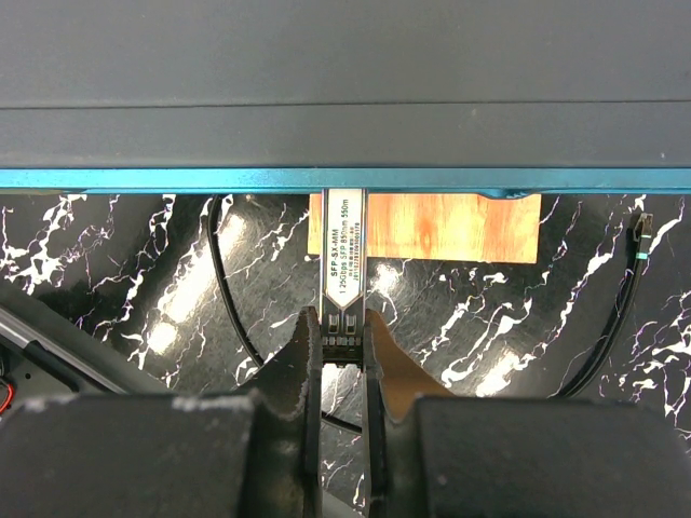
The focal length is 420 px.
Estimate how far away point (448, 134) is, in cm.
10.3
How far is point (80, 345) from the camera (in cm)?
44.2
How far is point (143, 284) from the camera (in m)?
0.433
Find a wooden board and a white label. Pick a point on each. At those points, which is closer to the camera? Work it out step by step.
Wooden board: at (455, 227), depth ≈ 40.7 cm
White label: at (343, 256), depth ≈ 12.7 cm
Comparison: 12.7 < 40.7
Answer: white label
